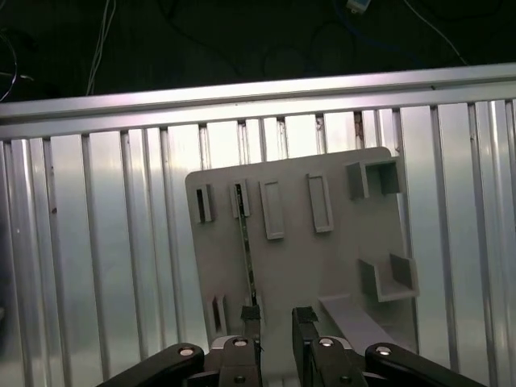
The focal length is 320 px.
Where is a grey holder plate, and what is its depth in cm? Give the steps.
Pixel: (323, 217)
Edges: (200, 279), (402, 252)
Apparent size = sqrt((402 - 200)**2 + (279 - 252)**2) = 204 px
Real size ~ 20.4 cm
Distance from the camera = focal length * real size / apparent size = 320 * 20.4 / 204 = 32.0 cm
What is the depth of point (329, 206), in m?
0.307
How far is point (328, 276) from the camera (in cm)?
31.8
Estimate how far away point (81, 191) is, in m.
0.322
